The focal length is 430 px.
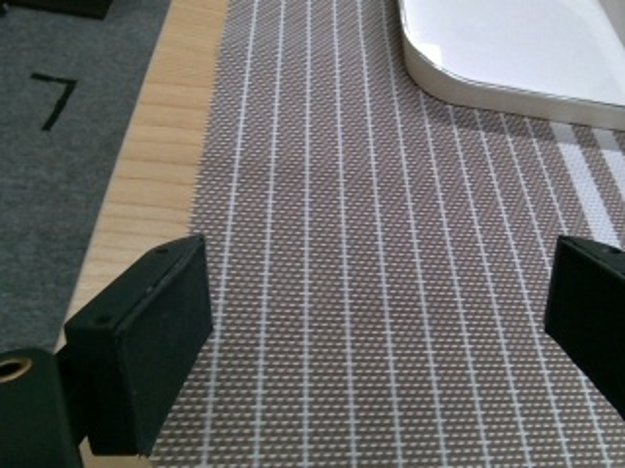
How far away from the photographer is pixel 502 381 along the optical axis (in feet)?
0.41

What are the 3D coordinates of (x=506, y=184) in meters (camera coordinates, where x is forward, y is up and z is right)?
(0.167, 0.020, 0.079)

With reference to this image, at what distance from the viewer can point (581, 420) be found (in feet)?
0.40

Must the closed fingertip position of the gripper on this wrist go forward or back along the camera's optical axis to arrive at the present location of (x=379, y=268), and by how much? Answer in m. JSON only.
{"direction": "forward", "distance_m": 0.028}

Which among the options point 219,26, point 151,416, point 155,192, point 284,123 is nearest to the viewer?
point 151,416

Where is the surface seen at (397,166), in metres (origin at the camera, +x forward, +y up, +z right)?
(0.164, 0.026, 0.033)

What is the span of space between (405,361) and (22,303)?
0.83 meters

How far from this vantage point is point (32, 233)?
2.700 ft

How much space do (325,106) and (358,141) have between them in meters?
0.02

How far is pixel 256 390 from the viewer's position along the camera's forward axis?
0.385 feet

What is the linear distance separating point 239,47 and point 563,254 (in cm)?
15.5

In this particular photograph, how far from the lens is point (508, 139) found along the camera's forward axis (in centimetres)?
18.0

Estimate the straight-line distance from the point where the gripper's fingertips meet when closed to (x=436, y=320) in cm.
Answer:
3.7

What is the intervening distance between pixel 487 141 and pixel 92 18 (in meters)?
1.26

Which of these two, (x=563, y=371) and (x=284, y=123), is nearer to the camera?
(x=563, y=371)

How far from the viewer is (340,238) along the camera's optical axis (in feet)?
0.47

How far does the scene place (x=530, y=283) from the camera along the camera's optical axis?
0.14 meters

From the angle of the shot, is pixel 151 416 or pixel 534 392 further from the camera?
pixel 534 392

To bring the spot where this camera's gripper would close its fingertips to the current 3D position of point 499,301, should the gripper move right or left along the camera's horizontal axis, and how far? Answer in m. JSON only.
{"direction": "right", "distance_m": 0.046}

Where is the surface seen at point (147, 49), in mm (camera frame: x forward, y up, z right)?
(1108, 471, -418)

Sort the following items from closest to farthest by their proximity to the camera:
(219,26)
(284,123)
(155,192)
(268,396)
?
1. (268,396)
2. (155,192)
3. (284,123)
4. (219,26)

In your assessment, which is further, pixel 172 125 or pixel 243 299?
pixel 172 125

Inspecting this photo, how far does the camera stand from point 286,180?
0.15 metres

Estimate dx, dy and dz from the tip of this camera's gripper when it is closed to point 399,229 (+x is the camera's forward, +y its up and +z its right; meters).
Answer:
(0.037, 0.009, 0.013)

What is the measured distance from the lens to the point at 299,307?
5.14 inches

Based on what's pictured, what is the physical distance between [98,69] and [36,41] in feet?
0.55

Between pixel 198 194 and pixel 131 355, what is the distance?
8.8 centimetres
